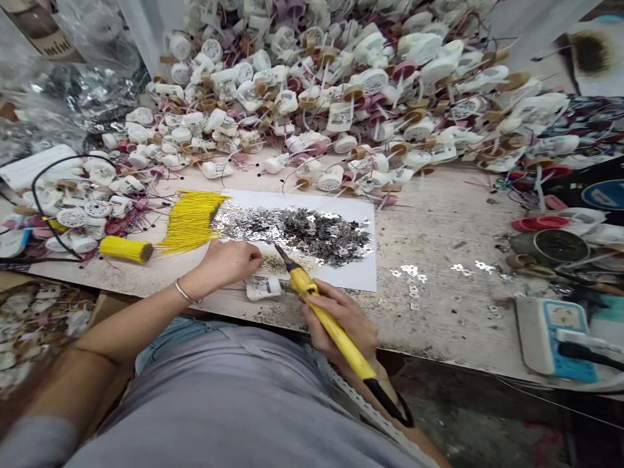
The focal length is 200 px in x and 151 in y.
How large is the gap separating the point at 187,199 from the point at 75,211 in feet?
0.623

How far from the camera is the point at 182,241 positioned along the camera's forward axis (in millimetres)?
314

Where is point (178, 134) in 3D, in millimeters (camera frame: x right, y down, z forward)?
(-249, -265, 336)

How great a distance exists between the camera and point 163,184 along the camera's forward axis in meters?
0.343

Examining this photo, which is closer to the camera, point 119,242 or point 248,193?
point 119,242

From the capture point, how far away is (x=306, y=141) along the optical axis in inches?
15.74

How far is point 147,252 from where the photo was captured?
0.906 ft

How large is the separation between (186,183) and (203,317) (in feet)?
1.203

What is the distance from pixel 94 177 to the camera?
0.243 metres

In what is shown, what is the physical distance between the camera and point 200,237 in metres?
0.325

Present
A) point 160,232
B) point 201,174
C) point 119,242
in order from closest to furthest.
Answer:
point 119,242 → point 160,232 → point 201,174

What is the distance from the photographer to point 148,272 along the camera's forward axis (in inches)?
11.15

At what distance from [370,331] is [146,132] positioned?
1.865 feet

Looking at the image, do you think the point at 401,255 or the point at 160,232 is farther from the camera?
the point at 401,255

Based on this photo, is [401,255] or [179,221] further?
[401,255]

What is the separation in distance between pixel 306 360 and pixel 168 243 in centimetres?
33.3

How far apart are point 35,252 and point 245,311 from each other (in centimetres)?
42.5

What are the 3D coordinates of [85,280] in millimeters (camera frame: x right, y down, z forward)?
(-390, 116, 246)

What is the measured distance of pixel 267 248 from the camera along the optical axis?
0.354m

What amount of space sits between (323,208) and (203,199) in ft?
0.742

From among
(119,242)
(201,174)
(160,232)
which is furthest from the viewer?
(201,174)

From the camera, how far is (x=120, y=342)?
16.8 cm

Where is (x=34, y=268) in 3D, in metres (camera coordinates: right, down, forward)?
(-0.503, 0.090, 0.221)
